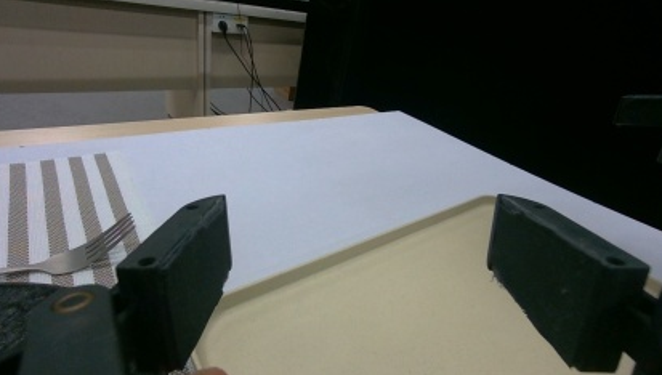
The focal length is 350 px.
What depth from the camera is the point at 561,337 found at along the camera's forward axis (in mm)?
73

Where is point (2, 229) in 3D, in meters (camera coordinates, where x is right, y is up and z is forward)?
(-0.247, -0.032, 0.261)

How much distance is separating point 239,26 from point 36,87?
2.815 feet

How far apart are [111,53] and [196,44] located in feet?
1.156

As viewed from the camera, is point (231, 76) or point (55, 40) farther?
point (231, 76)

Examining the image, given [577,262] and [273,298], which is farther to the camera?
[273,298]

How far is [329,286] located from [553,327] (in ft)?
0.672

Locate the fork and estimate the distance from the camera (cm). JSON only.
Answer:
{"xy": [80, 250], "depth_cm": 25.5}

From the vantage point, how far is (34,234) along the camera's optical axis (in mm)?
262

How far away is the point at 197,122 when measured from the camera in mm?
538

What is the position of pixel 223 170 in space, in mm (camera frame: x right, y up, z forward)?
(-122, 19, 397)

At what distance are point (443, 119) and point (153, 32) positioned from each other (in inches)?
48.23

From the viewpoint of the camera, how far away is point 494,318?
0.268m

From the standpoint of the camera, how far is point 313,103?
163.1 cm

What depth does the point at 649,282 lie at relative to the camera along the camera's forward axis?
0.343 meters

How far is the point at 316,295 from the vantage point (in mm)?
258

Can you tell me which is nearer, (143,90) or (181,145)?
(181,145)

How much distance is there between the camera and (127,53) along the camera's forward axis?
4.646ft
